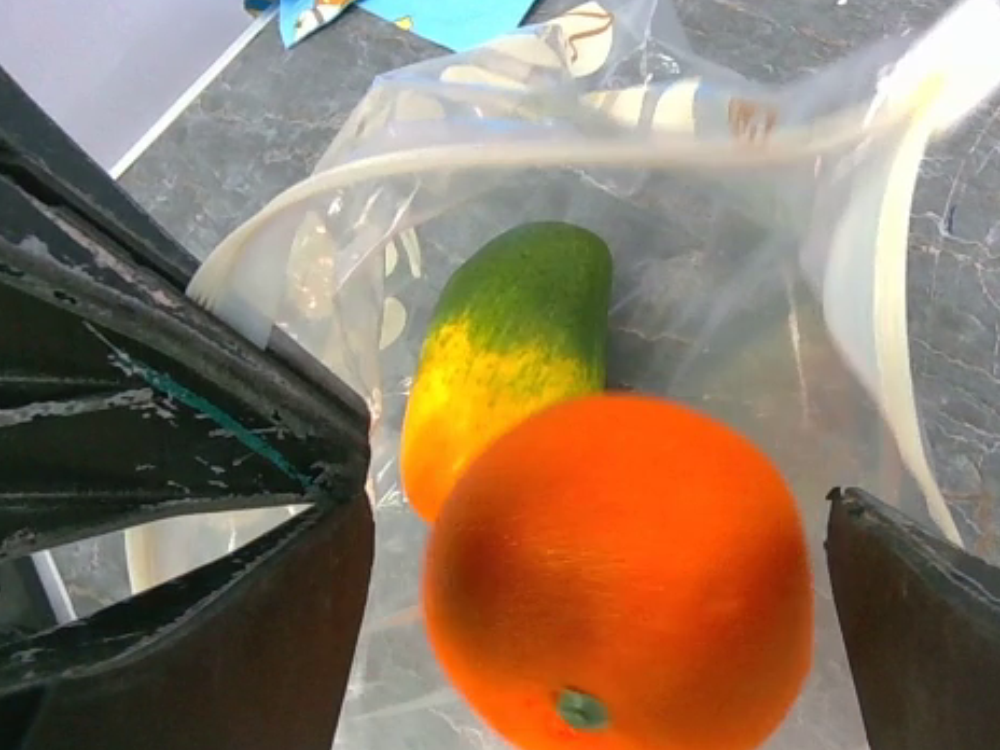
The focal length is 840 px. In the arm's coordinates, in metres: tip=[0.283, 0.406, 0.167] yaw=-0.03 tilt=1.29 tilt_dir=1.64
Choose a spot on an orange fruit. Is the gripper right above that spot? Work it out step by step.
Orange fruit: at (619, 593)
Going straight down, the gripper lands at: (597, 498)
Offset right in the image ≈ 0.007 m
Offset up in the image ≈ -0.018 m
Image right, in the arm's axes = (cos(yaw), sin(yaw)) = (cos(-0.03), sin(-0.03)) = (1.000, -0.030)
Image up, in the arm's axes = (-sin(yaw), cos(yaw)) = (0.030, 1.000)
Move = offset right * image right + offset up * image up = 0.007 * (1.000, -0.030) + (-0.018) * (0.030, 1.000) = (0.006, -0.018) m
Target = tip + move = (0.283, 0.406) + (0.006, -0.018) = (0.289, 0.388) m
Length of the move = sqrt(0.006^2 + (-0.018)^2) = 0.019 m
Lined up (within 0.02 m)? 0.019 < 0.02, so yes
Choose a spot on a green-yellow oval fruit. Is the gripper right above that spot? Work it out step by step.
Green-yellow oval fruit: at (514, 345)
Going straight down, the gripper lands at: (597, 498)
Offset right in the image ≈ -0.051 m
Offset up in the image ≈ 0.070 m
Image right, in the arm's axes = (cos(yaw), sin(yaw)) = (cos(-0.03), sin(-0.03)) = (1.000, -0.030)
Image up, in the arm's axes = (-sin(yaw), cos(yaw)) = (0.030, 1.000)
Move = offset right * image right + offset up * image up = -0.051 * (1.000, -0.030) + 0.070 * (0.030, 1.000) = (-0.049, 0.072) m
Target = tip + move = (0.283, 0.406) + (-0.049, 0.072) = (0.234, 0.478) m
Length of the move = sqrt((-0.049)^2 + 0.072^2) = 0.087 m
Lined up (within 0.02 m)? 0.087 >= 0.02, so no
